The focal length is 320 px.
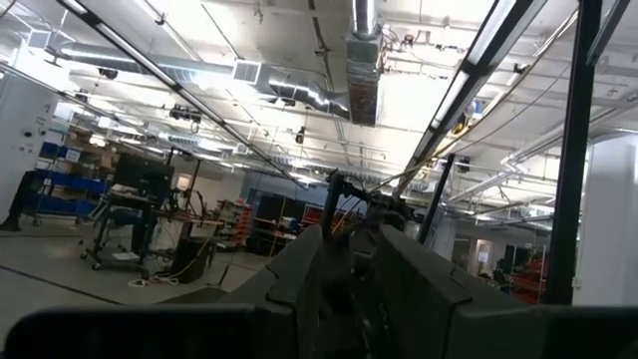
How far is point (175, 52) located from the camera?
12.661 ft

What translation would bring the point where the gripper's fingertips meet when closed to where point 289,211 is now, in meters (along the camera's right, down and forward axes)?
(-0.552, 0.474, 5.319)

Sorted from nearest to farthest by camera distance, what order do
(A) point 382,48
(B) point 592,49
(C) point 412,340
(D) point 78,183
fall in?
(C) point 412,340 < (B) point 592,49 < (A) point 382,48 < (D) point 78,183

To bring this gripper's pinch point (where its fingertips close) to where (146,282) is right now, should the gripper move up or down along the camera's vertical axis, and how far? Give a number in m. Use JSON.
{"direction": "down", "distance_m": 1.001}

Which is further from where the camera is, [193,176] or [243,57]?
[193,176]

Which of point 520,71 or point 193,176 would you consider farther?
point 193,176

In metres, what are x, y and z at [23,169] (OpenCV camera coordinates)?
(-3.748, -0.169, 4.009)

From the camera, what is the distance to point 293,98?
11.999 ft

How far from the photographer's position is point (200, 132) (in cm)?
543.9

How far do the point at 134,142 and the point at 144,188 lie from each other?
1.638m

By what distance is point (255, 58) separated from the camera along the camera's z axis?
144.48 inches

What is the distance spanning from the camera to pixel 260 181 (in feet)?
18.169

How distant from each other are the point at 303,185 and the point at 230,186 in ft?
4.029

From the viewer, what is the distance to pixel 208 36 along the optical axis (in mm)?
3455

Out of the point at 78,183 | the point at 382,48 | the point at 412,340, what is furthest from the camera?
the point at 78,183

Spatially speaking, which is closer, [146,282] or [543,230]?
[146,282]

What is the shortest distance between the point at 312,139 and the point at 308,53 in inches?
88.54

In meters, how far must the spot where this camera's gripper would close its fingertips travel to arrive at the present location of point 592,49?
0.914

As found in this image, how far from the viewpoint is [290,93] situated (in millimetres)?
3592

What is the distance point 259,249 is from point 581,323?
546.1 cm

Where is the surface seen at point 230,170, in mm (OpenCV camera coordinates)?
(-1555, -213, 5511)

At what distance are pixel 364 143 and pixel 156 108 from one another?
3.392m

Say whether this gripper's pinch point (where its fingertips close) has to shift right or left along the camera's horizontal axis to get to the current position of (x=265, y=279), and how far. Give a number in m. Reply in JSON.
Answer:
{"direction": "left", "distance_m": 0.022}

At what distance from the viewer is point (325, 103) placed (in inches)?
143.79

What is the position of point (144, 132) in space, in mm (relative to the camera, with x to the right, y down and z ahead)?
(-2944, -834, 5309)

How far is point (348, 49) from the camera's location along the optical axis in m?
2.724

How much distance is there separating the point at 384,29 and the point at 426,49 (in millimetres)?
436
